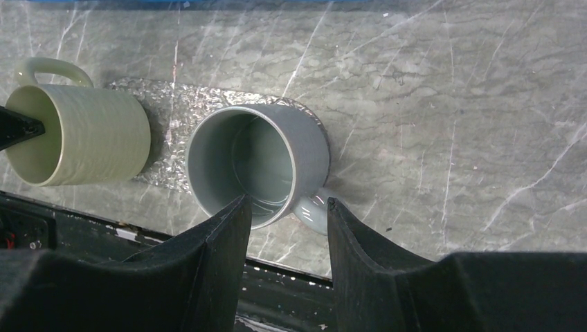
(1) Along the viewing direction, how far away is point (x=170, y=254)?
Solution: 7.7 cm
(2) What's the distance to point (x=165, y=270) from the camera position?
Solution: 5.7 cm
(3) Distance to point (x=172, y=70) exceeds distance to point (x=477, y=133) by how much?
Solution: 7.3 cm
